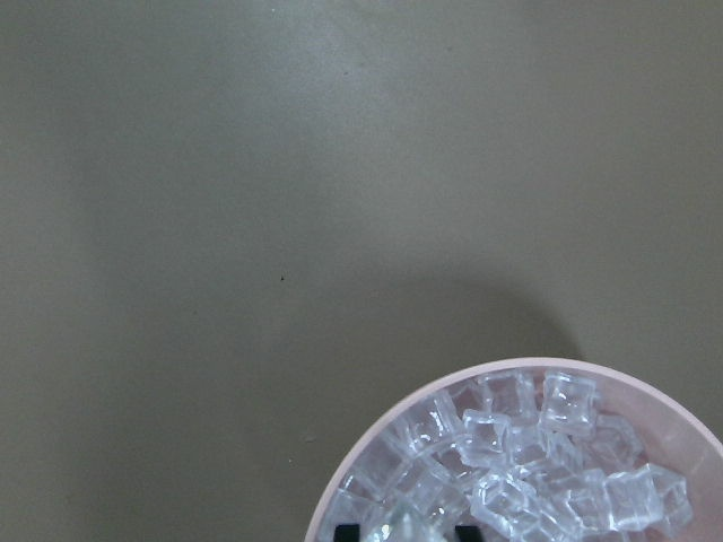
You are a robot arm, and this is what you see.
Camera distance of the point at <90, 487>?

Depth: 0.298 metres.

How far into the scene is the point at <278, 454>, counting from the camera?

The point at <278, 454> sits about 0.303 metres away.

Estimate the distance that separates the point at <528, 306> and the point at <424, 377>.

The distance is about 0.076 metres.

